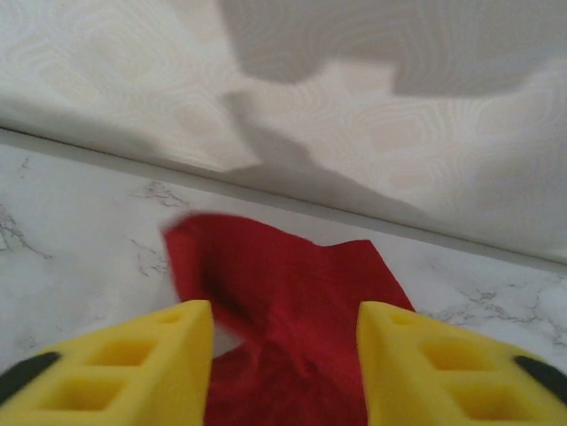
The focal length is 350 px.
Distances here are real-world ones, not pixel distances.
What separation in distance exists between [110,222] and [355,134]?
5.80 inches

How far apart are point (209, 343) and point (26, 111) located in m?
0.184

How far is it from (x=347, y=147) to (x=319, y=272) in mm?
77

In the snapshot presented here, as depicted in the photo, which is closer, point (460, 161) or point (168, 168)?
point (460, 161)

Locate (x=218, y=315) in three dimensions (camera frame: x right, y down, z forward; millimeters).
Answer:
(-35, 57, 189)

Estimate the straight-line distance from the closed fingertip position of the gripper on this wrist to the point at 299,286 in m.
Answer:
0.108

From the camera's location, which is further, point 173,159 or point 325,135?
point 173,159

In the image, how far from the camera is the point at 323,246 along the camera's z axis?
234mm

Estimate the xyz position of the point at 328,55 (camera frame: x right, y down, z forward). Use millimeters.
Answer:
(17, -57, 126)

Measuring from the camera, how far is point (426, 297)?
241 mm

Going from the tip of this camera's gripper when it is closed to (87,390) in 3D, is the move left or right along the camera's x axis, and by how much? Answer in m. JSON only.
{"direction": "left", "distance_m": 0.035}

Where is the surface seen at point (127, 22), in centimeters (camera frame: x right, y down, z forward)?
(-5.7, -6.9, 12.6)

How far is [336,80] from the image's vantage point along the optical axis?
13.7 centimetres

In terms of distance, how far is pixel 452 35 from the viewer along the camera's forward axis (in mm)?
110

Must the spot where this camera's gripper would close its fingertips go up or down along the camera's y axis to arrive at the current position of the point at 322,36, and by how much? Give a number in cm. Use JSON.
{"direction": "up", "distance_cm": 9.0}

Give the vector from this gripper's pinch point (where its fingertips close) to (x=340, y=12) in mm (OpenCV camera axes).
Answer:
(18, -93, 14)

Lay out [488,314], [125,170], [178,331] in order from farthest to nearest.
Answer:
[488,314] > [125,170] > [178,331]

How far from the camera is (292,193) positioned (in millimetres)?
238

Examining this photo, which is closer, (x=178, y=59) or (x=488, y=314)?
(x=178, y=59)

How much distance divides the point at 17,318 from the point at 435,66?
8.82 inches

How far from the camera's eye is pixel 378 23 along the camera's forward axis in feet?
0.363

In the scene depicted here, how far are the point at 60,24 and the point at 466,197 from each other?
0.222 m

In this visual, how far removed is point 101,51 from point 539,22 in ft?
0.515

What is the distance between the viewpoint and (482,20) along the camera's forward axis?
0.104 m

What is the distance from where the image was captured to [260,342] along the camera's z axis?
0.191 metres

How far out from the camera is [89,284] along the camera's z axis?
0.620 ft

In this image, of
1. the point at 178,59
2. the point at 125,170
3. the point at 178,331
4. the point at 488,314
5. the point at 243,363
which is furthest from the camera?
the point at 488,314
